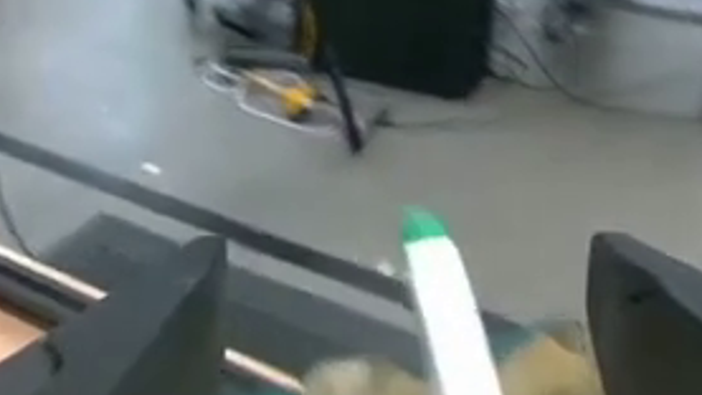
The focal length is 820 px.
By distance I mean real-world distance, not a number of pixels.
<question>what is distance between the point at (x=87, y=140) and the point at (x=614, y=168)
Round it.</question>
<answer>1.5 m</answer>
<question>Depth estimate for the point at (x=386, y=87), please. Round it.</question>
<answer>2.6 m</answer>
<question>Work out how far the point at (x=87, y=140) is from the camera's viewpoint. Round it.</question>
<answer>2.3 m</answer>
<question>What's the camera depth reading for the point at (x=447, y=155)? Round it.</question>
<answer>2.3 m</answer>
